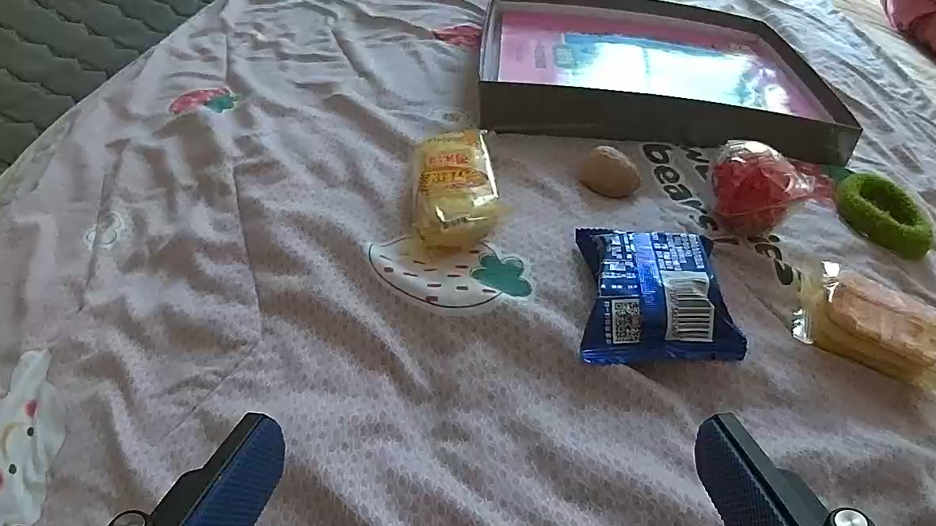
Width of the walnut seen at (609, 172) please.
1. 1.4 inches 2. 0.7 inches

1.

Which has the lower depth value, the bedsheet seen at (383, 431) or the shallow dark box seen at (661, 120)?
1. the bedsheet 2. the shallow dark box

1.

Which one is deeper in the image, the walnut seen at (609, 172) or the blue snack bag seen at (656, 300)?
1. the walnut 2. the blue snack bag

1.

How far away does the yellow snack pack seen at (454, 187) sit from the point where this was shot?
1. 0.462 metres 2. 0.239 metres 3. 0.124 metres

2.

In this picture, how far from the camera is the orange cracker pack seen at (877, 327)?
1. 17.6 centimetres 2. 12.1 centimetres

1.

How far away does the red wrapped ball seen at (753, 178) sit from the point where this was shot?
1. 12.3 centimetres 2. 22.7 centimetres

2.

